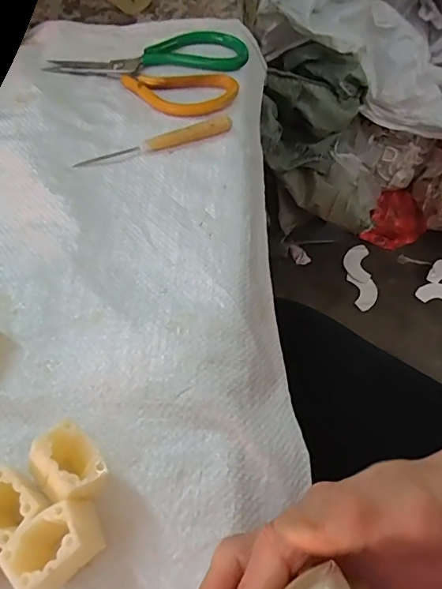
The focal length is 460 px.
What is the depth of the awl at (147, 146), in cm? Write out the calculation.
Opposite edges: (75, 167), (229, 117)
Physical size parallel to the image plane ≈ 13.5 cm
Size in the image = √((229 − 75)² + (167 − 117)²) = 162 px
Depth = focal length × physical size ÷ size in the image = 460 × 13.5 ÷ 162 = 38.3 cm
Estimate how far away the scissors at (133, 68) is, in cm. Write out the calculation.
Opposite edges: (45, 71), (229, 34)
Physical size parallel to the image plane ≈ 18.1 cm
Size in the image = √((229 − 45)² + (71 − 34)²) = 188 px
Depth = focal length × physical size ÷ size in the image = 460 × 18.1 ÷ 188 = 44.3 cm
